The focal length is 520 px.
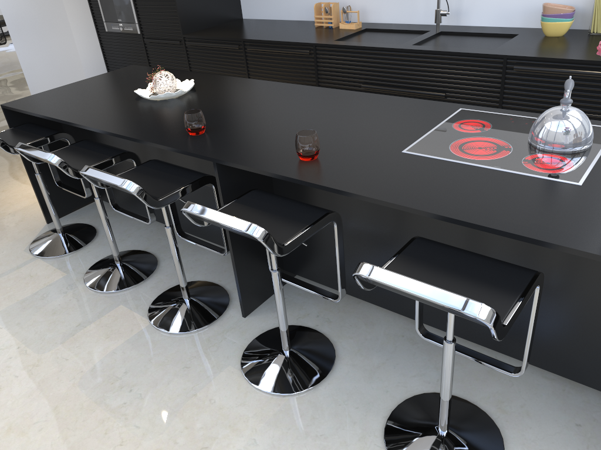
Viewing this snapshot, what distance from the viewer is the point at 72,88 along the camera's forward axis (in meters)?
3.42

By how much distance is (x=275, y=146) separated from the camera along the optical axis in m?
2.19

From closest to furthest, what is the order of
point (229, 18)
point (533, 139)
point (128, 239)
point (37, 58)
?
point (533, 139) → point (128, 239) → point (229, 18) → point (37, 58)

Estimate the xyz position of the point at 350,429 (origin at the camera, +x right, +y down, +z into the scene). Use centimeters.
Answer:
(19, 77, 196)

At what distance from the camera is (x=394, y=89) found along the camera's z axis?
3701 millimetres

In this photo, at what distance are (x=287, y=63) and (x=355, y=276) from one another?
3.15 metres

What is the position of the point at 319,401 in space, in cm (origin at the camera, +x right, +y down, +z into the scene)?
(8, 71, 209)

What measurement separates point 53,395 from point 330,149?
5.21 feet

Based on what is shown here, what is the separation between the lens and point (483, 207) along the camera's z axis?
63.0 inches

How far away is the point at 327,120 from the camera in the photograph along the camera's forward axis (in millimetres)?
2421

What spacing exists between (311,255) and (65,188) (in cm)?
185

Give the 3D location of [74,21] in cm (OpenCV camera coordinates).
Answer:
(-234, -212, 540)

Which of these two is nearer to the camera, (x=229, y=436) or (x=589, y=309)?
(x=589, y=309)

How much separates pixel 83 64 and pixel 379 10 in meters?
3.23

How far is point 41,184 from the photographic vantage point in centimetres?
318

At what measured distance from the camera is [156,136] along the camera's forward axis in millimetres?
2447

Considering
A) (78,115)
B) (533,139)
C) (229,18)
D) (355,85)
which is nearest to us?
(533,139)

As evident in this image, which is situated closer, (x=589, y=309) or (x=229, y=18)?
(x=589, y=309)

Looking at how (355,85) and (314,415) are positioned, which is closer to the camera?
(314,415)

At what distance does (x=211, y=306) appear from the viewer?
263cm

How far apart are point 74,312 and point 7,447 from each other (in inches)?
32.3

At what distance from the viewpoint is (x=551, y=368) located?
198cm

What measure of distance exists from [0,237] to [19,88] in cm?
463
